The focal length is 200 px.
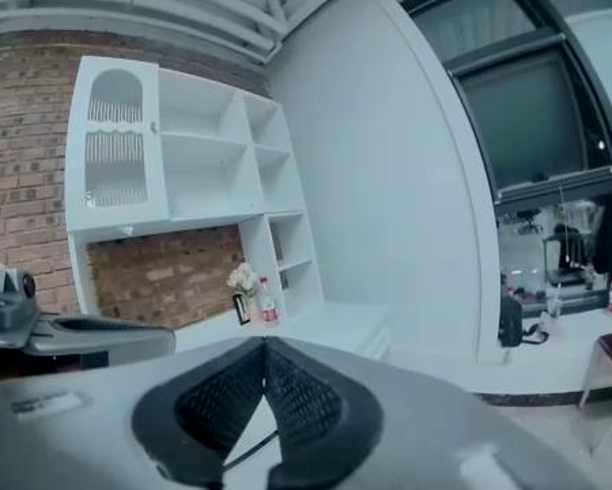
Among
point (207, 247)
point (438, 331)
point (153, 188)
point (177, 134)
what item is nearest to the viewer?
point (153, 188)

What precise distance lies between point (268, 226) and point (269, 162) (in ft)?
1.494

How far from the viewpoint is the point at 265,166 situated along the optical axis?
3.758 feet

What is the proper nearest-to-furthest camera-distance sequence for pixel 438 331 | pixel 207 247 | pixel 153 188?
1. pixel 153 188
2. pixel 207 247
3. pixel 438 331

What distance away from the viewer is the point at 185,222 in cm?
64.7

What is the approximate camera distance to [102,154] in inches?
15.43

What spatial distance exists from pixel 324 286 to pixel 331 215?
49.1 centimetres

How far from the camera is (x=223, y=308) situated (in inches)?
39.16

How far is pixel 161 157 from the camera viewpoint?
52.9cm

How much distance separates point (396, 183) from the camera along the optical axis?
1067 millimetres

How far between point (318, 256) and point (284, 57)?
1.612 m

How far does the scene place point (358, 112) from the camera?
109.5cm

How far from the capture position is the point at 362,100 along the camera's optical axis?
3.485 ft

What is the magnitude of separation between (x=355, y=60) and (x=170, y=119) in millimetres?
1159

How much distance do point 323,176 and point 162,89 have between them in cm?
103.9

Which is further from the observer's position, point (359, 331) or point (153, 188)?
point (359, 331)

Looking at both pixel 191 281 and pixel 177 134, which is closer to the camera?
pixel 177 134

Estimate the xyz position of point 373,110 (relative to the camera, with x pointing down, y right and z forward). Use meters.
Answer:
(-0.759, 0.415, 1.046)

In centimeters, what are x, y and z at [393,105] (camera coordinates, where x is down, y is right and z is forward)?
(-75.1, 51.4, 97.7)

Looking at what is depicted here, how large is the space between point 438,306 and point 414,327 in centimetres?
18.8

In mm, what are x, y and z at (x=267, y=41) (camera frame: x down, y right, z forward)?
(-1480, -213, 1074)

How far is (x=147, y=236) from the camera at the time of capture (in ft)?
2.390

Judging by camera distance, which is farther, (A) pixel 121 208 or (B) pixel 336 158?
(B) pixel 336 158
